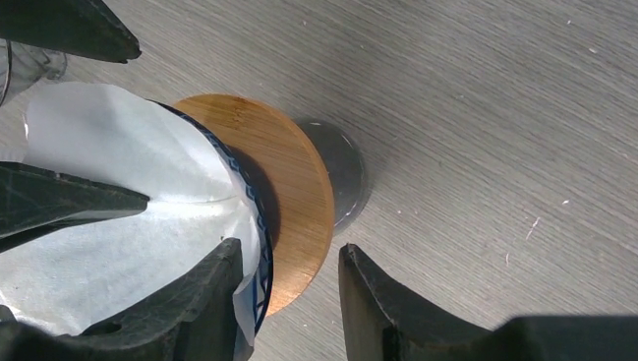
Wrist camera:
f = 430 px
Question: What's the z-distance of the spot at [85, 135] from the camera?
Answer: It's 12.4 cm away.

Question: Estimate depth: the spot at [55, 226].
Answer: It's about 12.8 cm away.

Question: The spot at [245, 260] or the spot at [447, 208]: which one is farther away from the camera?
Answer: Farther: the spot at [447, 208]

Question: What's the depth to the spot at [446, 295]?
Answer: Looks like 30.3 cm.

